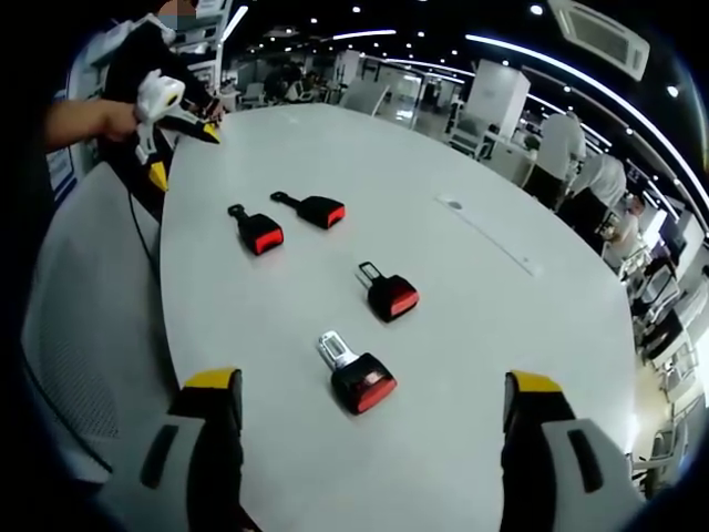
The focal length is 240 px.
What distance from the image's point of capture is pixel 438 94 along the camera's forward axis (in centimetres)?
408.8

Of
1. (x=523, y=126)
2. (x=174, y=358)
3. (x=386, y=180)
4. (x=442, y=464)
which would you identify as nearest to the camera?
(x=442, y=464)

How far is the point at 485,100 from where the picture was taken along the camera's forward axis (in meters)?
3.361

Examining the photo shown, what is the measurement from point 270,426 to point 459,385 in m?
0.200

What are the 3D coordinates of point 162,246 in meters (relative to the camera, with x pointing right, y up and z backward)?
(-0.337, 0.042, -0.284)

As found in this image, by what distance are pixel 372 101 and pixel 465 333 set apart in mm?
1652

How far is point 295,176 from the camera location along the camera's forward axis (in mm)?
492

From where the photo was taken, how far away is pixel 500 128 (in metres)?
3.437

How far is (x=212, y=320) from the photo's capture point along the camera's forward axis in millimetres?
227

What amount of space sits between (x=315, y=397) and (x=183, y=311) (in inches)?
7.53

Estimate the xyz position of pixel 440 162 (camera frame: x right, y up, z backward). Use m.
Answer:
(0.288, 0.406, -0.773)

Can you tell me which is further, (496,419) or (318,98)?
(318,98)

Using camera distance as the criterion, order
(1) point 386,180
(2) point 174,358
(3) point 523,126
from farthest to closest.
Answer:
(3) point 523,126 > (1) point 386,180 > (2) point 174,358

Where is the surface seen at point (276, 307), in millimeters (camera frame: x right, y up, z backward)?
(-101, -42, -258)

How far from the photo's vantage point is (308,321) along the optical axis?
0.254 metres

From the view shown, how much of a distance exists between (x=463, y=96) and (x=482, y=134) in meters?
2.631

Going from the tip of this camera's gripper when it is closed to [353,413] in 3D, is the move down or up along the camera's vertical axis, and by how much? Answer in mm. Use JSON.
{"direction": "down", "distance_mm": 73}

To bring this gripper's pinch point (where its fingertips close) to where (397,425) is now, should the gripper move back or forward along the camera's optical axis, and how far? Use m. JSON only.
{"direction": "forward", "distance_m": 0.063}

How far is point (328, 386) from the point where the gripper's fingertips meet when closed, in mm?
103

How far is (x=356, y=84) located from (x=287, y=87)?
343.1cm

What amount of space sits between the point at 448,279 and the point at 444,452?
0.242 meters

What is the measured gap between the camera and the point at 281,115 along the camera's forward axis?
1051 millimetres

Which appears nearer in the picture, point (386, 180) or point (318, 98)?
point (386, 180)

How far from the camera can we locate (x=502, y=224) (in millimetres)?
515

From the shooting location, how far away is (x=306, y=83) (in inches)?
143.36

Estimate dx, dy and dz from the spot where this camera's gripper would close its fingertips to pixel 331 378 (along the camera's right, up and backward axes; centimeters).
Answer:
(-3.3, -3.7, -7.4)
